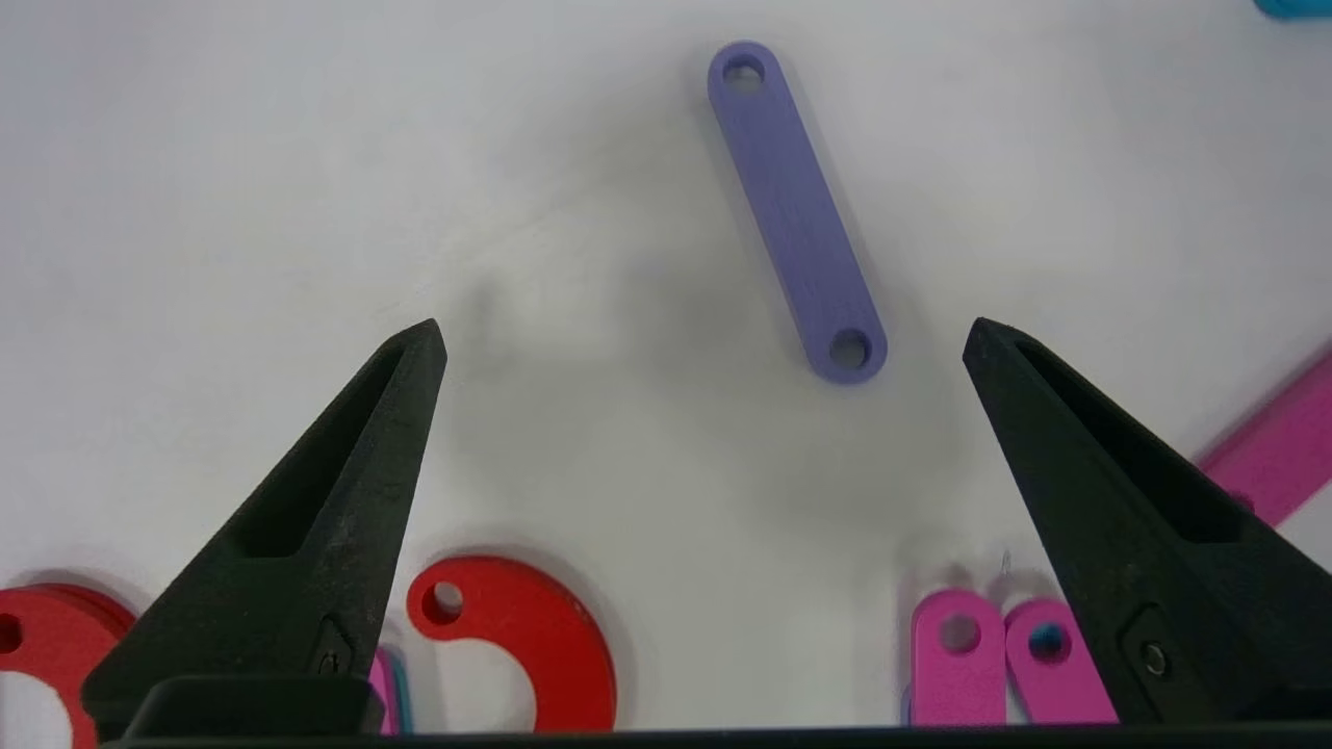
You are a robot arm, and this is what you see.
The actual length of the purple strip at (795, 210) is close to 8.8 cm.
